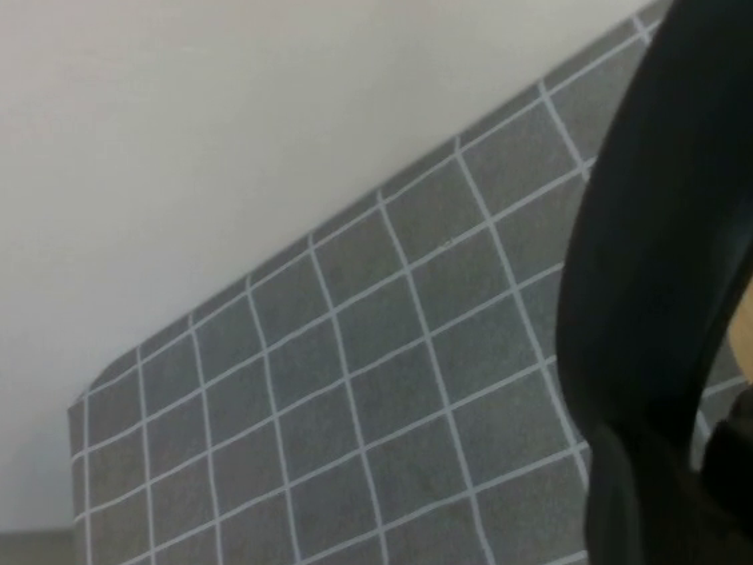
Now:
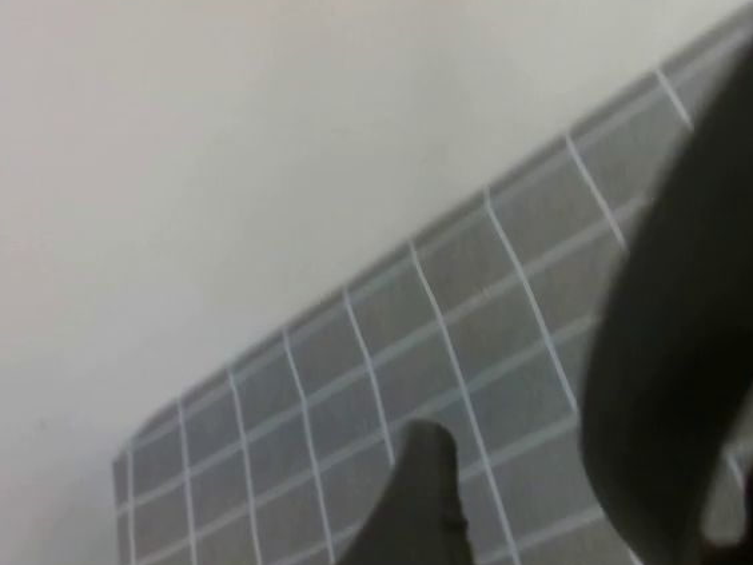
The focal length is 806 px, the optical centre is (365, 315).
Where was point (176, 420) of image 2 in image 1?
[134, 366]
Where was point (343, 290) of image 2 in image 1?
[308, 239]
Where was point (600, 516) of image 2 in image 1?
[561, 457]
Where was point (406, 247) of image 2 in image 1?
[373, 195]
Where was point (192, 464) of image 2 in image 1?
[149, 410]
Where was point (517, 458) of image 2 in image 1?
[478, 404]
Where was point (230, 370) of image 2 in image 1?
[190, 317]
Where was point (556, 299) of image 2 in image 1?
[522, 246]
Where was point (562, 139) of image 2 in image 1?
[536, 87]
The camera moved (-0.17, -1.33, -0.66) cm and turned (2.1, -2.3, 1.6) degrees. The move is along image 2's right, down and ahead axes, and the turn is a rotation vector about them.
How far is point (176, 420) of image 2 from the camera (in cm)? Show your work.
In image 1: (134, 366)
Lens distortion: small
With the camera's turn undone = (134, 366) rotated by (-2.1, 2.3, -1.6) degrees = (170, 401)
Parallax in y = 401 - 420 = -19 px
Pixels from centre = 401 - 315 = 86 px
Depth = (focal length * move down - pixels from centre * move ahead) / parallax = (806 * (-1.33) - 86 * (-0.66)) / (-19) = (-1071.98 - (-56.76)) / (-19) = -1015.22 / (-19) = 53.4 cm
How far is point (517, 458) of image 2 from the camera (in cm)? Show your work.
In image 1: (478, 404)
Lens distortion: small
With the camera's turn undone = (478, 404) rotated by (-2.1, 2.3, -1.6) degrees = (515, 431)
Parallax in y = 431 - 458 = -27 px
Pixels from centre = 431 - 315 = 116 px
Depth = (focal length * move down - pixels from centre * move ahead) / parallax = (806 * (-1.33) - 116 * (-0.66)) / (-27) = (-1071.98 - (-76.56)) / (-27) = -995.42 / (-27) = 36.9 cm
